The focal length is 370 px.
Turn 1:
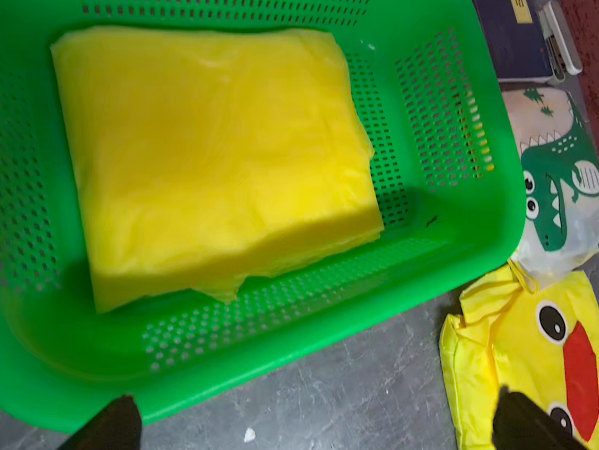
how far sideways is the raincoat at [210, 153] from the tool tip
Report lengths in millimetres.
Left by 78 mm
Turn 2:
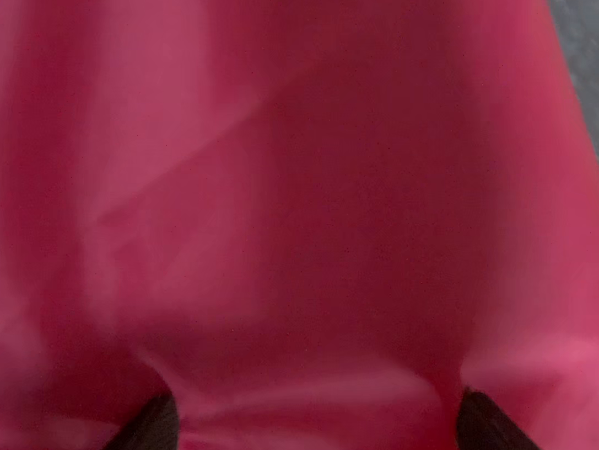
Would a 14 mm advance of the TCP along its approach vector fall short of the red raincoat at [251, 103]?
Yes
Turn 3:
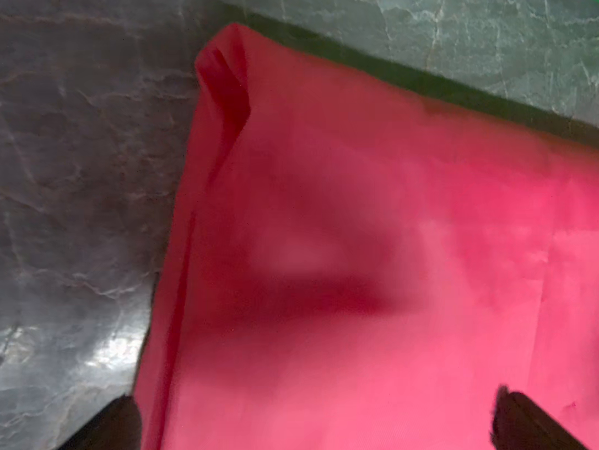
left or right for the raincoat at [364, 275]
Right
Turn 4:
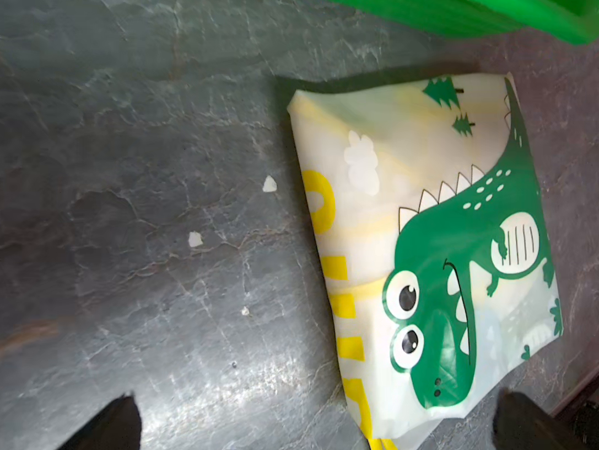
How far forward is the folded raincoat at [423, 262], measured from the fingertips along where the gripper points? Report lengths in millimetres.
Roughly 119 mm
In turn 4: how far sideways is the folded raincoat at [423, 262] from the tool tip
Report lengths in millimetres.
Right by 63 mm
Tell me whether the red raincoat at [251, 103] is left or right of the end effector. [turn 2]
Left
